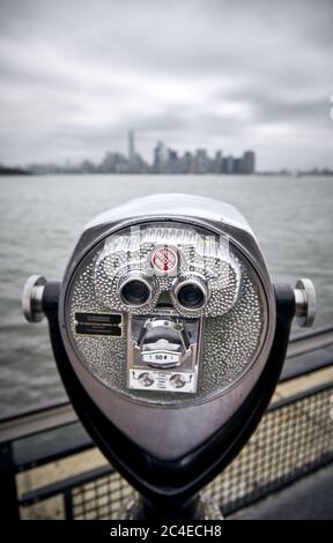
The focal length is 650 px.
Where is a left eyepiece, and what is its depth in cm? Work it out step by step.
Location: (135, 290)
Edge pixels: (119, 281), (150, 299)
Size in pixels = sqrt((150 - 119)^2 + (299 - 281)^2) = 36 px
Physical size ≈ 6.2 cm
Depth = focal length * physical size / size in pixels = 650 * 6.2 / 36 = 111.9 cm
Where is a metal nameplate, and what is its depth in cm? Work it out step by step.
Location: (98, 324)
Edge pixels: (74, 322), (121, 325)
Size in pixels = sqrt((121 - 74)^2 + (325 - 322)^2) = 47 px
Physical size ≈ 8.4 cm
Depth = focal length * physical size / size in pixels = 650 * 8.4 / 47 = 116.2 cm
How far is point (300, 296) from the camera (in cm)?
120.6
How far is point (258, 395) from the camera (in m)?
1.249
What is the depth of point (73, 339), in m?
1.154
